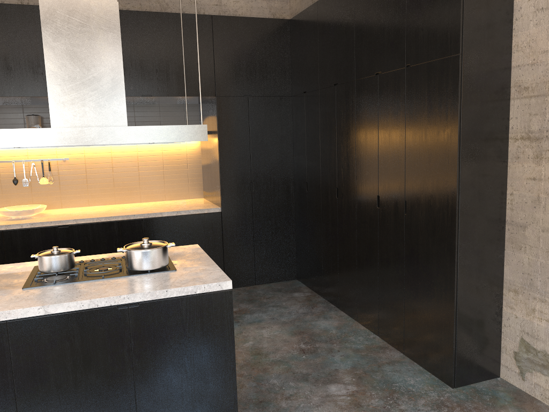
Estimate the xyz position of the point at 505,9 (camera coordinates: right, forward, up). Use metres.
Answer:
(1.44, 2.96, 1.22)

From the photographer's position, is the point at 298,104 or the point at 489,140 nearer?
the point at 489,140

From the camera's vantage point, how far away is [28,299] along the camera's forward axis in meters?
2.36

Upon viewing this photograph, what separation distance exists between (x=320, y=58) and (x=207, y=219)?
209 centimetres

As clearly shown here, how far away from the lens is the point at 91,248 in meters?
4.92

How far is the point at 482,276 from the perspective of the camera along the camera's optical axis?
10.4ft

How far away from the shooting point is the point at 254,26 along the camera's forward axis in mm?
5208

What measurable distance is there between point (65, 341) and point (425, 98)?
2629 mm

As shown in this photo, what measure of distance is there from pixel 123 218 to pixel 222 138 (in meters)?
1.36

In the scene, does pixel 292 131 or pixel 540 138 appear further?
pixel 292 131

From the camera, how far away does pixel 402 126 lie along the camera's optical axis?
11.5 ft

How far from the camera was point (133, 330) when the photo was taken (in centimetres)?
242

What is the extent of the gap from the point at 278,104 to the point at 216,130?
0.77 m

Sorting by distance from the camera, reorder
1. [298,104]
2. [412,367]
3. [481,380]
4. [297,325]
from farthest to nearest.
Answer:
1. [298,104]
2. [297,325]
3. [412,367]
4. [481,380]

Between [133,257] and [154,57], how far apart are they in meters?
2.86

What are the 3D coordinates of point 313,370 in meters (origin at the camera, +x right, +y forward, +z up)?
(0.29, 3.50, -1.21)

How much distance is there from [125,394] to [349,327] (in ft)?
7.64

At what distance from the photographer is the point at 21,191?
5.54 m

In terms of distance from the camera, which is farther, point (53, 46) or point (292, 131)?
point (292, 131)

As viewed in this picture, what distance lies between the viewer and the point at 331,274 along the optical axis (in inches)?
190

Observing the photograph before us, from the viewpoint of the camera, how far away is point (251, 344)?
398 centimetres

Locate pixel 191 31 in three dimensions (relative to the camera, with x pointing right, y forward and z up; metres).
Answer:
(-0.87, 4.99, 1.83)

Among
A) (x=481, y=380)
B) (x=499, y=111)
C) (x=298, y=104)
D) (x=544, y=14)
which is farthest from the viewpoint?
(x=298, y=104)
